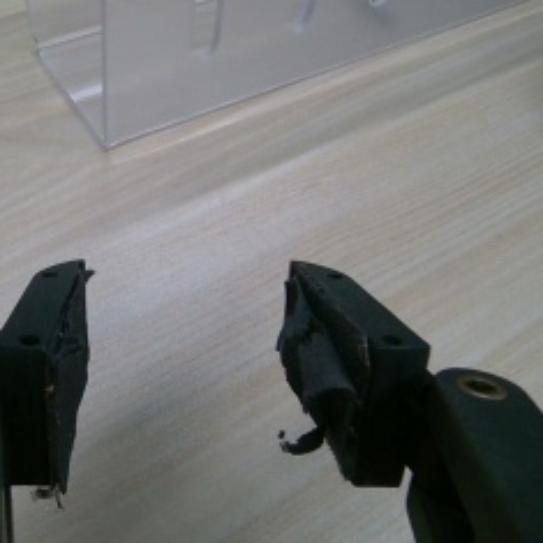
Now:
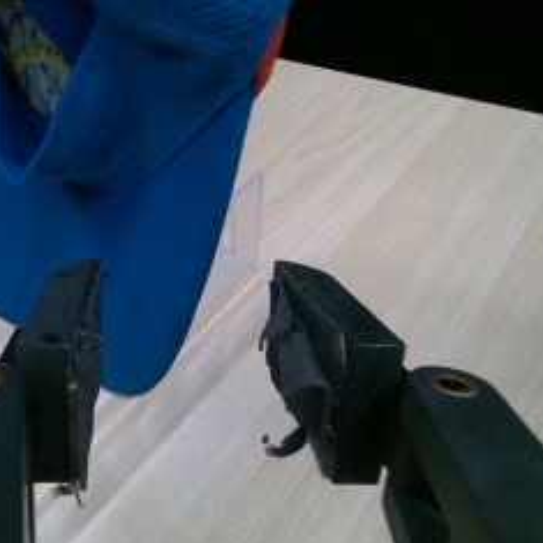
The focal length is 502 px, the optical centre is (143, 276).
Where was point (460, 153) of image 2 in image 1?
out of view
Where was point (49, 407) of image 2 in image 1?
on the gripper
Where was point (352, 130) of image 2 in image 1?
out of view
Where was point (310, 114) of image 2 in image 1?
out of view
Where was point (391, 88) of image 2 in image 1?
out of view
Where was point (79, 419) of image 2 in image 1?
on the gripper
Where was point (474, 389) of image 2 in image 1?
on the gripper
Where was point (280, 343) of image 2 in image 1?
on the gripper
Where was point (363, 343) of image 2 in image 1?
on the gripper
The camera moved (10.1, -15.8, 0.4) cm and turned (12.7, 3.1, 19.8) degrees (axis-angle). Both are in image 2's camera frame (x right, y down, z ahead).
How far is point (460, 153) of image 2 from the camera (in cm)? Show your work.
In image 1: out of view, so can't triangulate
Estimated depth ≈ 35.4 cm
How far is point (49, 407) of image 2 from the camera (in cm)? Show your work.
In image 1: it moves with the camera, so can't triangulate
Estimated depth ≈ 7.6 cm
